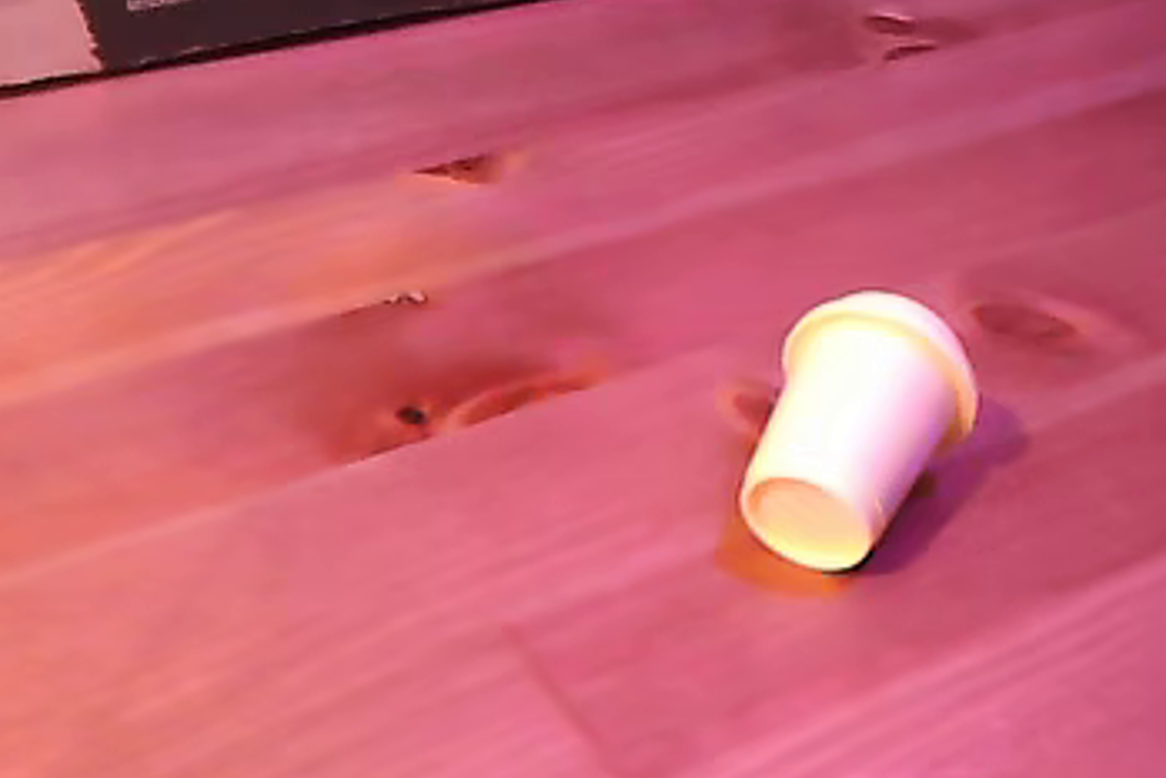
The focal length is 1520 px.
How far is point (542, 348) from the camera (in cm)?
31.3
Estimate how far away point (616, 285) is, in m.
0.33
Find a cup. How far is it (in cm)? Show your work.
Position in the image: (883, 399)
Edges: (755, 532), (934, 316)
Size in the image = sqrt((934 - 755)^2 + (532 - 316)^2) = 281 px
Physical size ≈ 5.0 cm
Depth = focal length * physical size / size in the image = 1520 * 5.0 / 281 = 27.0 cm
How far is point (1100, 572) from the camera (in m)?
0.28
